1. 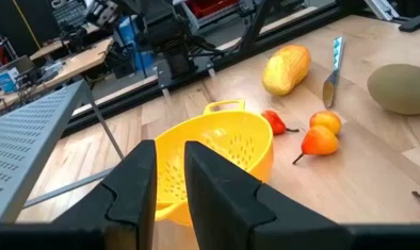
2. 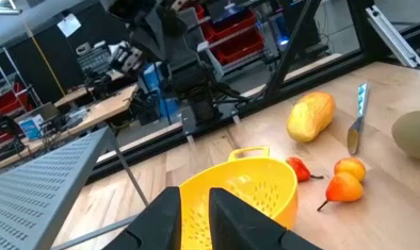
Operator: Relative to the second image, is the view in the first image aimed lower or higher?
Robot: Lower.
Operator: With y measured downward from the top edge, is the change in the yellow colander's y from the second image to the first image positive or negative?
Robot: Negative.
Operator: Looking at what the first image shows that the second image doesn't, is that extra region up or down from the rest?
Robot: Down.
